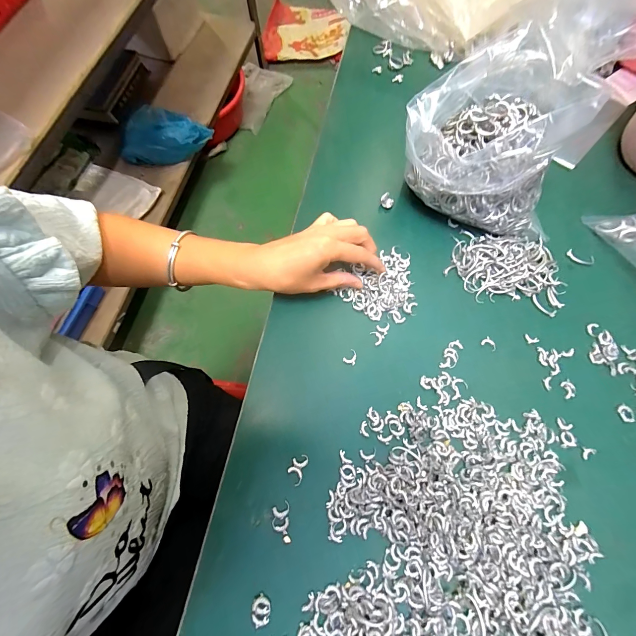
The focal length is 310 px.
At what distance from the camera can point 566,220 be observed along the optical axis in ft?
1.244

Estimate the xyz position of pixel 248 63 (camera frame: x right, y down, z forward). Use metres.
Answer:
(-0.307, -1.128, 1.389)

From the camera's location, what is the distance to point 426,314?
33.9 centimetres

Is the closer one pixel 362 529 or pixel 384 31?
pixel 362 529

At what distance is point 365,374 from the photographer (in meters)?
0.316

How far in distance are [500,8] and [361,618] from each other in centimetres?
72.2

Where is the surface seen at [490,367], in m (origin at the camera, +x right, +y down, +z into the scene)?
(0.176, 0.050, 0.320)

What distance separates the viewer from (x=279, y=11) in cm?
145.7

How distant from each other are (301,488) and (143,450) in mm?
148

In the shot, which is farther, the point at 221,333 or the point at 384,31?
the point at 221,333

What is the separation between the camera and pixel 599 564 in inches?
10.48

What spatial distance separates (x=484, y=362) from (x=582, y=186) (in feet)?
0.914

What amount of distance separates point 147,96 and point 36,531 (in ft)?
4.720

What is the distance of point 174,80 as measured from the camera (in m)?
1.190

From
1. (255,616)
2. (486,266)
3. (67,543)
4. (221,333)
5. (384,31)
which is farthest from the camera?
(221,333)

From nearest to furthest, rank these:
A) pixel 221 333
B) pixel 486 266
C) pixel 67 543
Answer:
pixel 67 543 < pixel 486 266 < pixel 221 333

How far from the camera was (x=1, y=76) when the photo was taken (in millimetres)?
665

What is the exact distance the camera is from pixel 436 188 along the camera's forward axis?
333 mm

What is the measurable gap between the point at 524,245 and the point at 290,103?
140.1 centimetres

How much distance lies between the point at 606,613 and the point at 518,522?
9.1 cm

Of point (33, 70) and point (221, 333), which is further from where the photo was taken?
point (221, 333)

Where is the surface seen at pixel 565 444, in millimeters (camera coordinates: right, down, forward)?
(234, 119, 296)

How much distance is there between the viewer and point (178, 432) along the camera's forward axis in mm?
388
